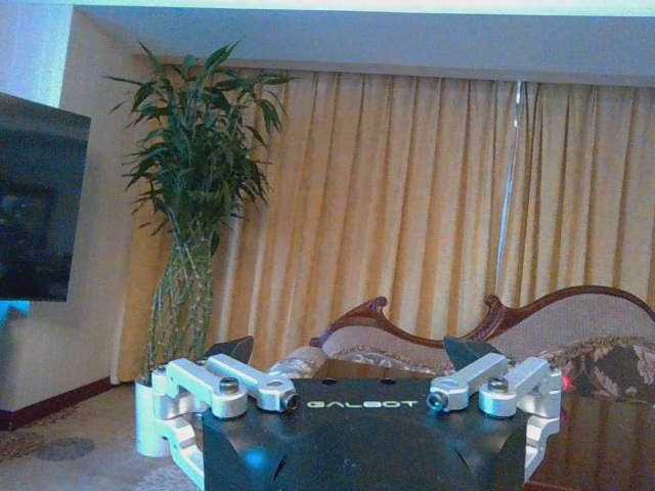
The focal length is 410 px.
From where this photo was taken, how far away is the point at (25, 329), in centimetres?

210.3 centimetres.

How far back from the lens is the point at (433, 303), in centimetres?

259.0 centimetres.

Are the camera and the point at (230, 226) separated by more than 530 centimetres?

No.

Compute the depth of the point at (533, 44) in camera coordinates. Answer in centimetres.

208.3 centimetres.

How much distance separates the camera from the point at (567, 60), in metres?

2.227 metres.

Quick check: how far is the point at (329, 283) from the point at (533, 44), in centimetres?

178.0 centimetres.

